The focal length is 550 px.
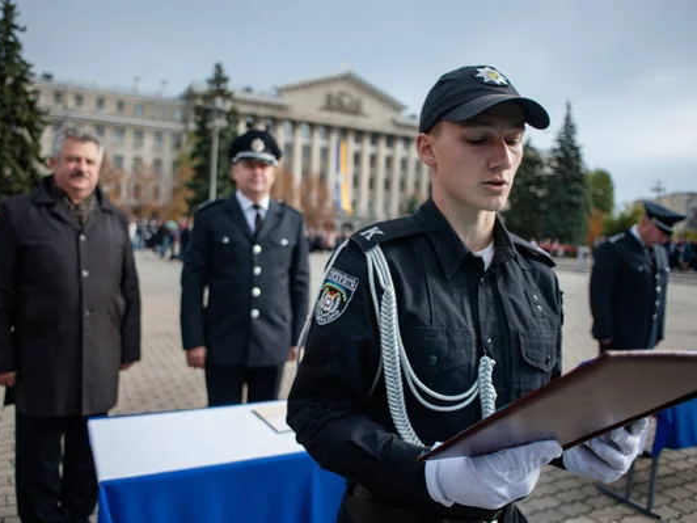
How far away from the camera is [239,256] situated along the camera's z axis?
3739 mm

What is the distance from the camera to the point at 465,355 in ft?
4.63

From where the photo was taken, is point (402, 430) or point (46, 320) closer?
point (402, 430)

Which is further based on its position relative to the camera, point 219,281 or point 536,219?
point 536,219

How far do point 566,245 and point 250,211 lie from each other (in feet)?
157

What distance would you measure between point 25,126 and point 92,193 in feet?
104

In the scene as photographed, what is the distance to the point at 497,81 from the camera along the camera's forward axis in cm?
144

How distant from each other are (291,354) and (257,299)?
0.50 meters

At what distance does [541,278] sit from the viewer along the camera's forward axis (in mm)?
1708

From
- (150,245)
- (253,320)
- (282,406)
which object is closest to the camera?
(282,406)

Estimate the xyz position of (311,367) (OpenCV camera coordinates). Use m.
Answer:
(-0.09, 0.27, 1.39)

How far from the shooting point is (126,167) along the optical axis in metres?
76.5

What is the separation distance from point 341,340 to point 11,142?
3359cm

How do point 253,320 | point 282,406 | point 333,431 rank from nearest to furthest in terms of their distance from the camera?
point 333,431 < point 282,406 < point 253,320

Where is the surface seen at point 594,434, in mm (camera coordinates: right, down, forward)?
(482, 340, 1101)

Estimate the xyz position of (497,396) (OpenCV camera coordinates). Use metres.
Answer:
(0.38, 0.35, 1.44)

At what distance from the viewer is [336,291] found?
142cm

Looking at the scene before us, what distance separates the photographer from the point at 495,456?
1098 mm

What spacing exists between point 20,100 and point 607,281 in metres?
31.8

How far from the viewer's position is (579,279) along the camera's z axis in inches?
989

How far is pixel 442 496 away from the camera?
114cm

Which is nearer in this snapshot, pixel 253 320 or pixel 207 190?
pixel 253 320

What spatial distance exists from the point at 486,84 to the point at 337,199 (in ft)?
192
